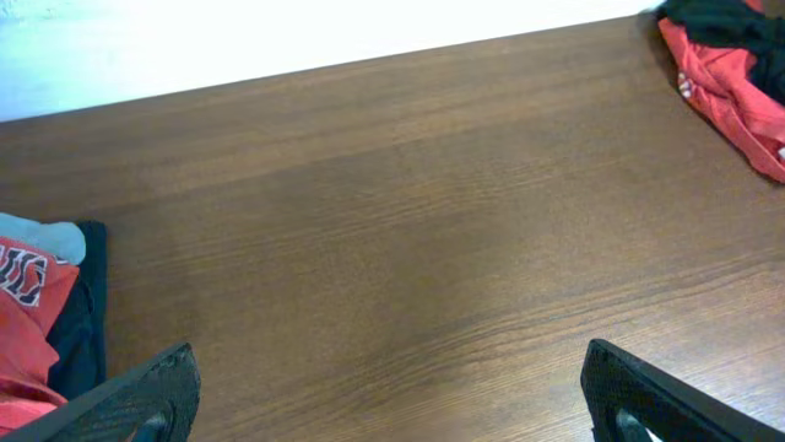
With respect to the gripper tips, the lateral displacement of the navy garment @ (77, 373) is 11 in left.
The remaining forward travel before the fingers are even with the navy garment @ (77, 373) is 7 in.
